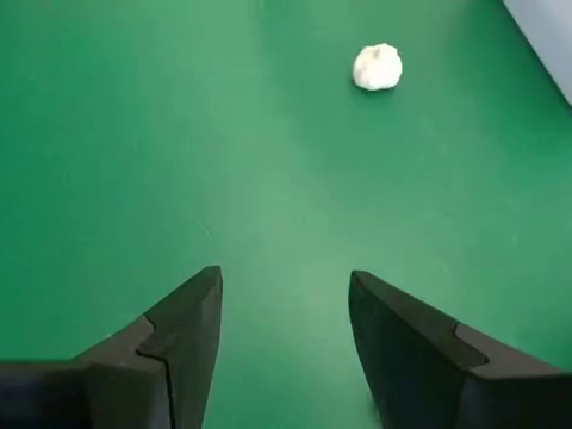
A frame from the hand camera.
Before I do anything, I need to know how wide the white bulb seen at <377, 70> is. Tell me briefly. To grasp the white bulb seen at <377, 70>, the gripper must open about 3.4cm.
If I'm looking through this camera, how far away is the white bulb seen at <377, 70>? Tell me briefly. Seen from the camera, the white bulb seen at <377, 70> lies at a depth of 27.6cm.
